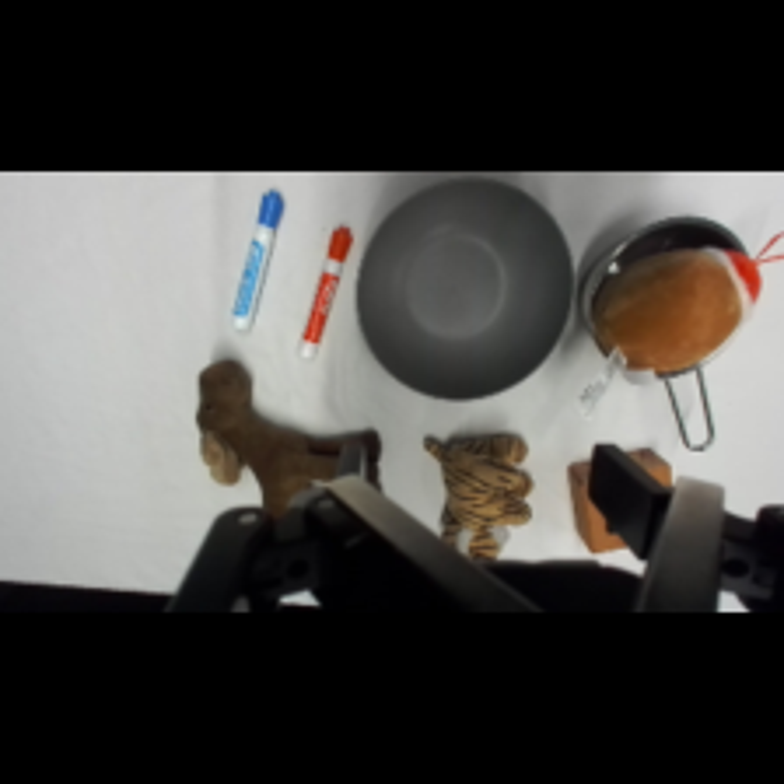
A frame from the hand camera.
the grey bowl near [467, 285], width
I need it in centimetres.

17.9cm.

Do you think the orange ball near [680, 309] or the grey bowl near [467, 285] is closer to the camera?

The orange ball.

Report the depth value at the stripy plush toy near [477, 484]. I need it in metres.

0.397m.

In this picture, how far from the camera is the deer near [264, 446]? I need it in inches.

15.9in.

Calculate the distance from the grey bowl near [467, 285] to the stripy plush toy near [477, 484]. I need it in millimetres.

187mm.

